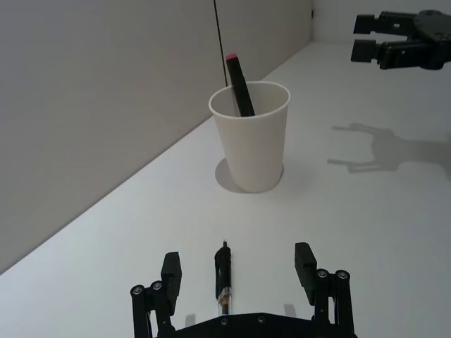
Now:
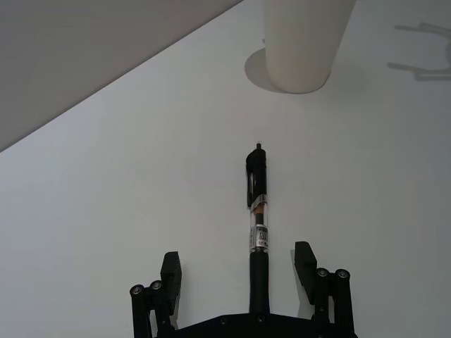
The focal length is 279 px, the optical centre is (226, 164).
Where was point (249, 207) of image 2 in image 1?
[217, 298]
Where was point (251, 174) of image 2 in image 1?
[219, 269]
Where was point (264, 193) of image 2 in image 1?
[229, 286]
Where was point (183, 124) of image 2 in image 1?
[164, 228]
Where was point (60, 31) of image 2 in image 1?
[67, 163]
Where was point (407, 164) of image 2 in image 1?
[345, 247]
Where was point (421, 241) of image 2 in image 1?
[358, 315]
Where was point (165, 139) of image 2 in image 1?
[150, 244]
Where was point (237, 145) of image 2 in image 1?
[207, 243]
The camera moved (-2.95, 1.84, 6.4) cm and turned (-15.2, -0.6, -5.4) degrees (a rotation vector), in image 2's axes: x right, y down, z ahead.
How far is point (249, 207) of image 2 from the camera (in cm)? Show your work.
Match in image 1: (217, 298)
Lens distortion: small
With the camera's turn undone = (217, 298) rotated by (15.2, 0.6, 5.4) degrees = (212, 214)
Disparity in x = 212 - 249 = -37 px
Pixels from centre = 212 - 226 = -14 px
Depth = (focal length · move right - pixels from centre · move ahead) / disparity = (279 · (-2.95) - (-14) · 6.4) / (-37) = (-823.05 - (-89.6)) / (-37) = -733.45 / (-37) = 19.8 cm
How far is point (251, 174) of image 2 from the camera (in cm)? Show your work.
Match in image 1: (219, 269)
Lens distortion: small
With the camera's turn undone = (219, 269) rotated by (15.2, 0.6, 5.4) degrees = (216, 190)
Disparity in x = 216 - 251 = -35 px
Pixels from centre = 216 - 226 = -10 px
Depth = (focal length · move right - pixels from centre · move ahead) / disparity = (279 · (-2.95) - (-10) · 6.4) / (-35) = (-823.05 - (-64)) / (-35) = -759.05 / (-35) = 21.7 cm
